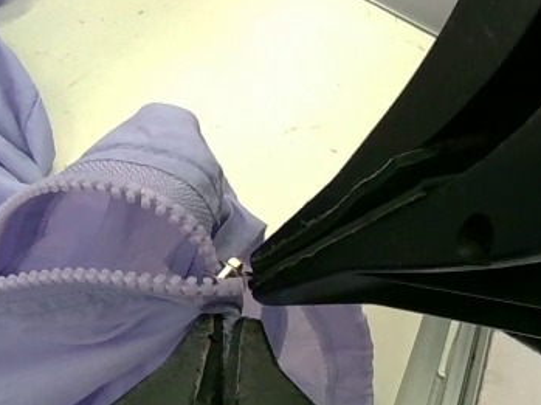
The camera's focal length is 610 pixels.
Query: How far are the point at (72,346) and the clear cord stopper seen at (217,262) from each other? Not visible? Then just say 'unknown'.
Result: unknown
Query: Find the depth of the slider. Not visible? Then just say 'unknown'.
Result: ~15.2 cm
